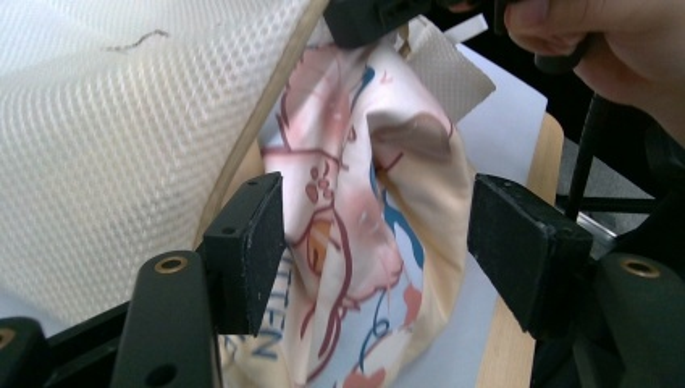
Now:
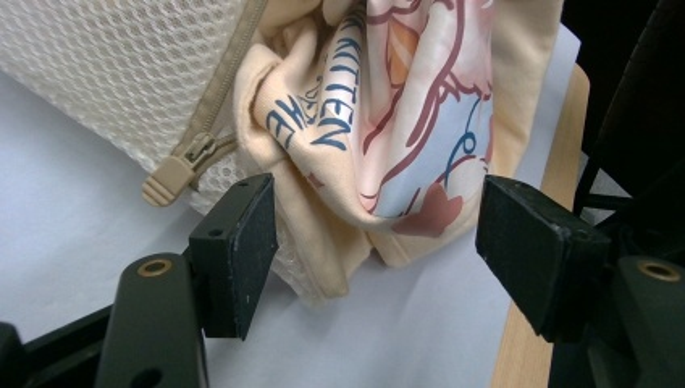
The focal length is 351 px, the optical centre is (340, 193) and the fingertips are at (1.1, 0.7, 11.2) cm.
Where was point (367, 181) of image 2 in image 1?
[301, 368]
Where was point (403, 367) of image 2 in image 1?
out of view
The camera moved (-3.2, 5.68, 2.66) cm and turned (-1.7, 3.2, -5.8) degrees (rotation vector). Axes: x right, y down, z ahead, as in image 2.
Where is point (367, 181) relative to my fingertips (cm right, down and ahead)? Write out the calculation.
Same point in image 1: (301, 368)
Lens distortion: small
Without the rotation = (301, 368) rotated by (1.7, -3.2, 5.8) degrees = (265, 351)
Disparity in y = 351 - 181 = 170 px
Pixels from centre = 351 - 193 = 158 px
Depth = (focal length * move down - pixels from centre * move ahead) / disparity = (351 * 5.68 - 158 * 2.66) / 170 = (1993.68 - 420.28) / 170 = 1573.4 / 170 = 9.3 cm
Right of the camera = (x - centre x) * depth / focal length = (367 - 340) * 9.3 / 351 = 0.7 cm
Down from the camera = (y - centre y) * depth / focal length = (181 - 193) * 9.3 / 351 = -0.3 cm
From the fingertips = (right, down, depth) - fingertips = (0.7, -0.3, 9.3) - (1.1, 0.7, 11.2) = (-0.4, -1.0, -1.9) cm
Between the fingers? maybe
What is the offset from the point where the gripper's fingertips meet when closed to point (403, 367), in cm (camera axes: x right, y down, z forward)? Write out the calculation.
Same point in image 1: out of view, so can't triangulate
Depth: about 14.4 cm
Right of the camera = (x - centre x) * depth / focal length = (403 - 340) * 14.4 / 351 = 2.6 cm
Down from the camera = (y - centre y) * depth / focal length = (367 - 193) * 14.4 / 351 = 7.1 cm
From the fingertips = (right, down, depth) - fingertips = (2.6, 7.1, 14.4) - (1.1, 0.7, 11.2) = (1.5, 6.4, 3.2) cm
Between the fingers? no
